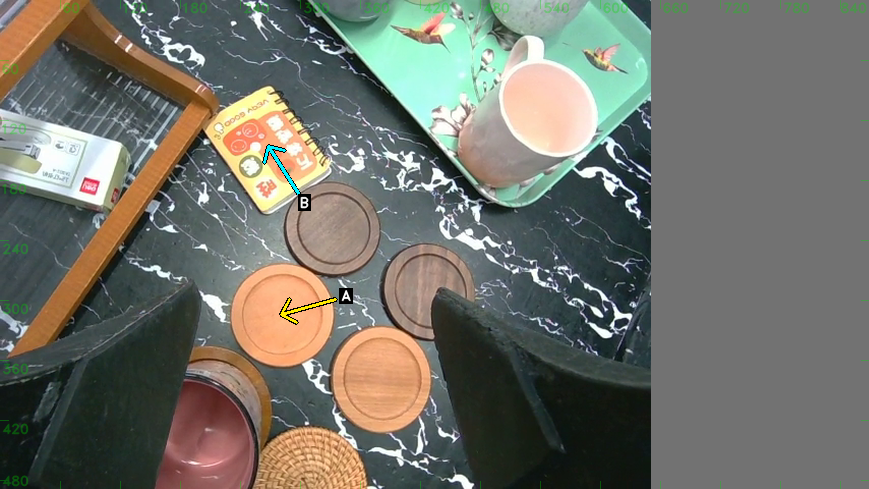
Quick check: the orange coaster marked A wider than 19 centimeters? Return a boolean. False
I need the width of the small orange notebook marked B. Looks like 8.0 centimeters.
